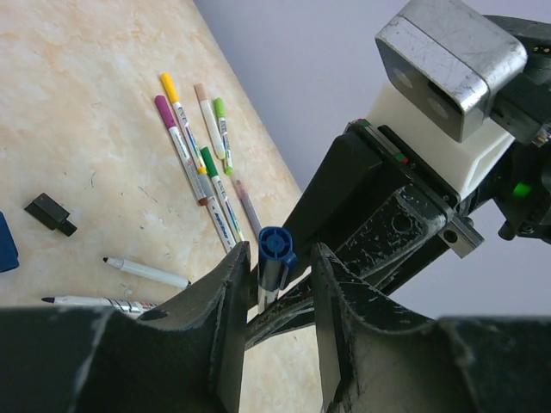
Give the lateral move that would center the gripper on the blue pen cap at <276, 254>. Give it in cm. Return JSON. Positive means right.
Answer:
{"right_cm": -0.2}
